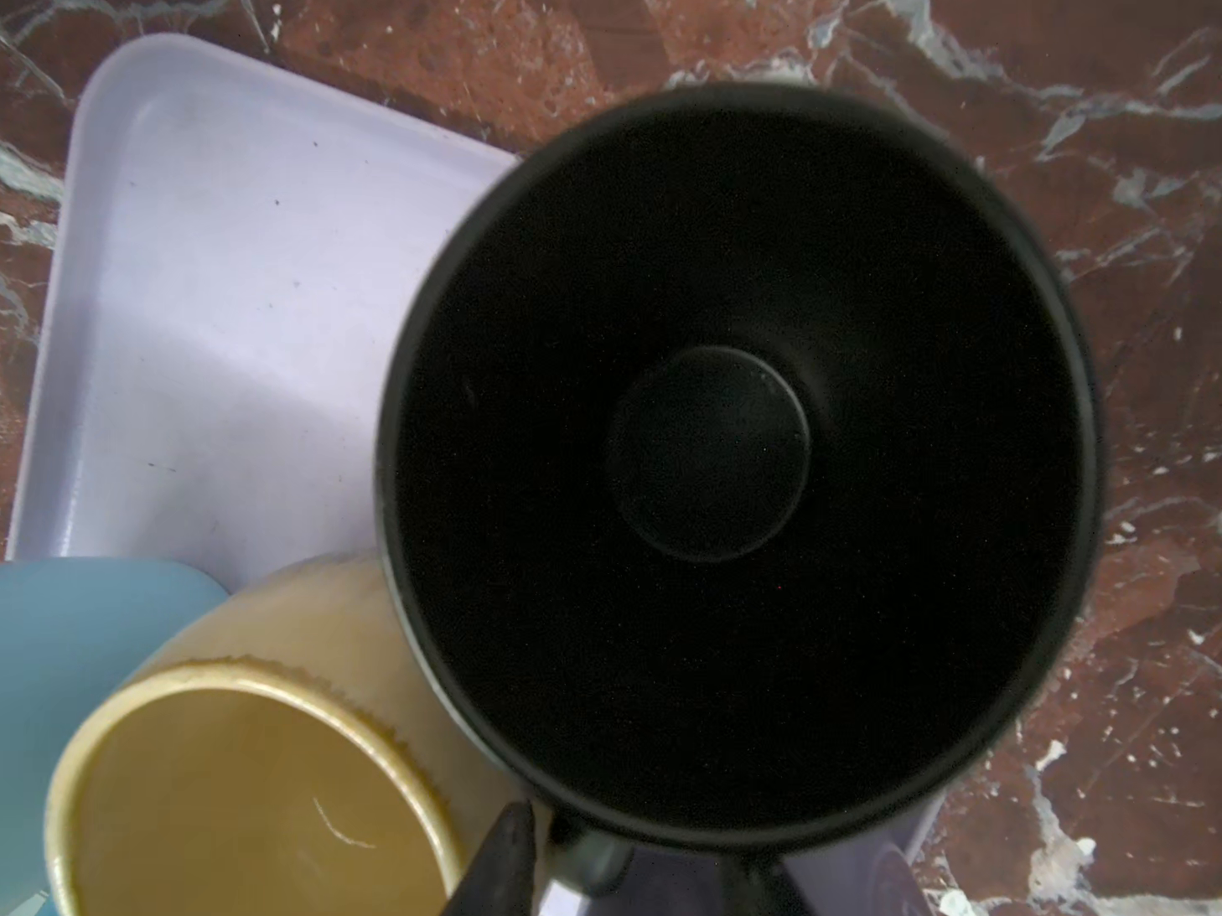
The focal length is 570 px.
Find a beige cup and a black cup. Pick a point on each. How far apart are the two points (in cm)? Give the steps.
Beige cup: at (274, 794), depth: about 14.6 cm
Black cup: at (737, 434), depth: about 15.9 cm
Difference in the image plane: about 15.0 cm
Depth difference = 15.9 - 14.6 = 1.3 cm
Straight-line distance = sqrt(difference in the image plane^2 + depth difference^2) = sqrt(15.0^2 + 1.3^2) = 15.1 cm
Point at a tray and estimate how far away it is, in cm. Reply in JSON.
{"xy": [263, 211], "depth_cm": 18.0}
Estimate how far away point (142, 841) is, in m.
0.120
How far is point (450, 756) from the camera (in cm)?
10.3
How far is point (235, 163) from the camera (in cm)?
17.9
